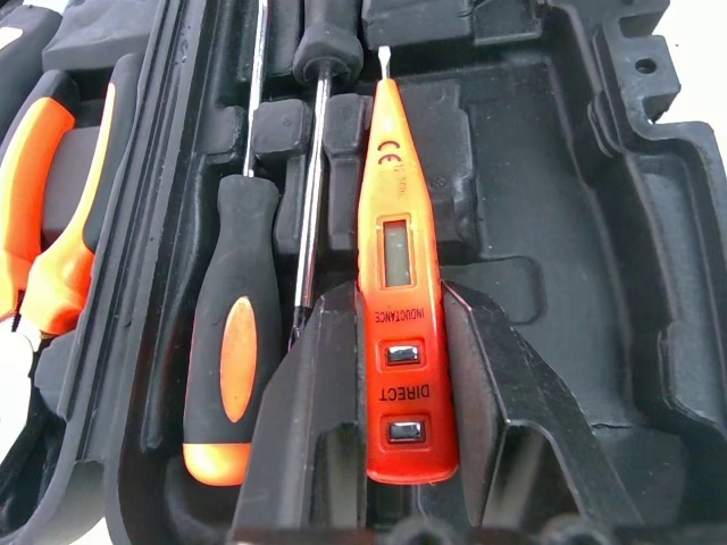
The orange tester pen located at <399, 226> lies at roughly 9.7 centimeters from the camera.
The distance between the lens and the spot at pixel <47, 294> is 12.4 centimeters.
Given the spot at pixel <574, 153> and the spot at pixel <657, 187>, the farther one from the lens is the spot at pixel <574, 153>.
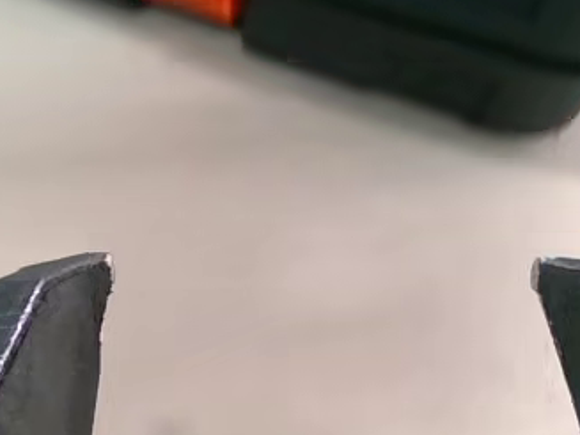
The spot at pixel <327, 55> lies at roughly 20.2 centimeters from the camera.
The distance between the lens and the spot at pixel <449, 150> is 20.2 centimeters.
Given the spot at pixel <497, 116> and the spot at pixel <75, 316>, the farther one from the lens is the spot at pixel <497, 116>.
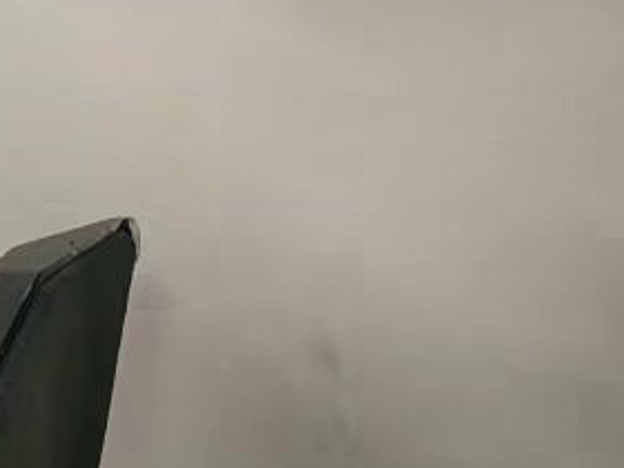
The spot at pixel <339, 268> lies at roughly 11.9 centimeters from the camera.
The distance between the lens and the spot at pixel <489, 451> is 10.6 centimeters.
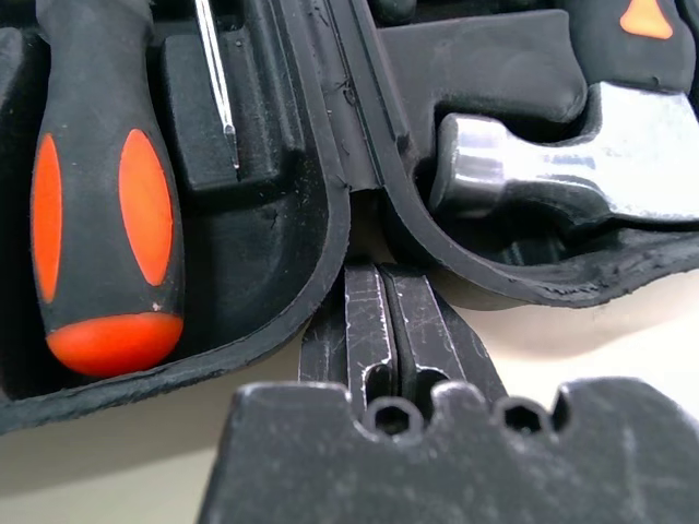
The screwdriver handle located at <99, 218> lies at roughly 7.0 centimeters from the camera.
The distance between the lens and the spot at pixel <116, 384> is 6.5 centimeters.
